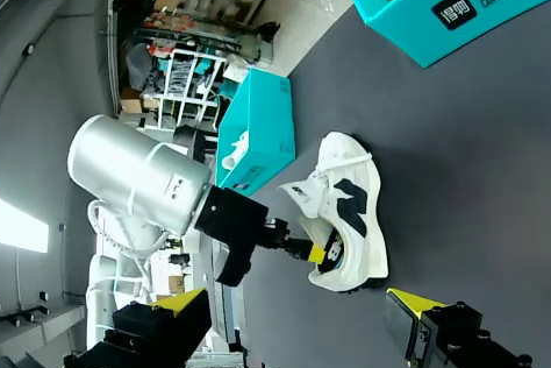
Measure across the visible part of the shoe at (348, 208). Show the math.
Actual span ≈ 13.2 cm
Endpoints: (301, 223), (377, 200)
Span in pixels = √((377 - 301)² + (223 - 200)²) = 79 px
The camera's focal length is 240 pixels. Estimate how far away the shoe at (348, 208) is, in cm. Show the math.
Distance = focal length × actual span / span in pixels = 240 × 13.2 / 79 = 40.1 cm
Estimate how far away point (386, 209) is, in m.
0.39
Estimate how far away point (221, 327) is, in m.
1.34
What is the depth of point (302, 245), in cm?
33.9
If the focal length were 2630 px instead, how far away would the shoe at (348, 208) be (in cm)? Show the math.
Distance = focal length × actual span / span in pixels = 2630 × 13.2 / 79 = 439.4 cm
